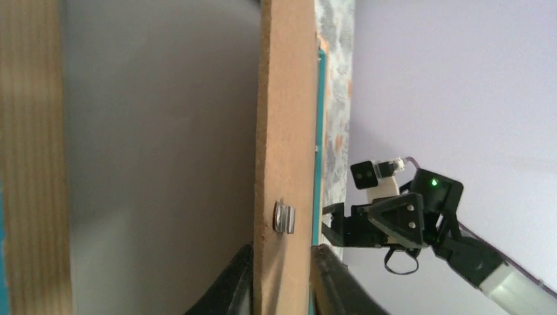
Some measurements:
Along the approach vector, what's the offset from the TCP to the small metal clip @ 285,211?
0.4 inches
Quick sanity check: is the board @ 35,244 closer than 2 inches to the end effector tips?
no
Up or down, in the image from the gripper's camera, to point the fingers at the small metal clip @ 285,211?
up
